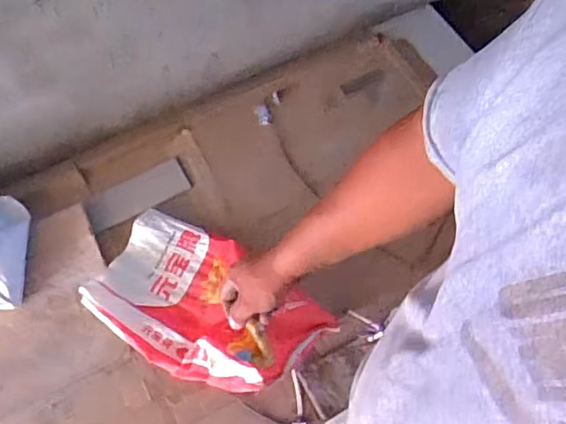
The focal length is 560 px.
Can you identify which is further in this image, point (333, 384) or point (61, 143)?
point (61, 143)

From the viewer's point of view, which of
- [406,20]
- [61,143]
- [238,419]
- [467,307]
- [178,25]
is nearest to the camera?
[467,307]

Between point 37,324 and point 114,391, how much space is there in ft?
1.070

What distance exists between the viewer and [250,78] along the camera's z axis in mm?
2045

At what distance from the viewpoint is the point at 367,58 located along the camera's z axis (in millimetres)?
2195

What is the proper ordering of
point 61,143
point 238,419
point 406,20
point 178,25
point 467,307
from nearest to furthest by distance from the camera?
point 467,307
point 238,419
point 178,25
point 61,143
point 406,20

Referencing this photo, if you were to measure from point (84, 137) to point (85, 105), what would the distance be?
0.478ft

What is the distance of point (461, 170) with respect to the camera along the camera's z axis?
1.197 ft

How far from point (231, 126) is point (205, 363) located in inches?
31.64

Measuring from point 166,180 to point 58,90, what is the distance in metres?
0.436

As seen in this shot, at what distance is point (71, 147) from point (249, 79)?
0.675 m

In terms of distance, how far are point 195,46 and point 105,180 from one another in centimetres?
54.7

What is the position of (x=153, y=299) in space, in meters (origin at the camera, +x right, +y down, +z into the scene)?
(-0.395, 0.267, 1.698)

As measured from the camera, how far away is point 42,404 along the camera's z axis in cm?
159.4

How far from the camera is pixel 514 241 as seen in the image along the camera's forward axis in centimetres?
29.3

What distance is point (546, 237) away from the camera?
27.4 centimetres

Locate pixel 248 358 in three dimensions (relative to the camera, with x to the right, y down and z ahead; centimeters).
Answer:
(-8.9, 37.2, 141.0)

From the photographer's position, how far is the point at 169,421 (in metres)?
1.544

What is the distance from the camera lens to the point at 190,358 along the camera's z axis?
1.587 m

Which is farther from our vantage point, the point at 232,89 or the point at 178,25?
the point at 232,89

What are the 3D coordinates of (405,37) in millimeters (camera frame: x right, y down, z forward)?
(479, -686, 2185)

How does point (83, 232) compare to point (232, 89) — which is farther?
point (232, 89)

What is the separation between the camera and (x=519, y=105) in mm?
307
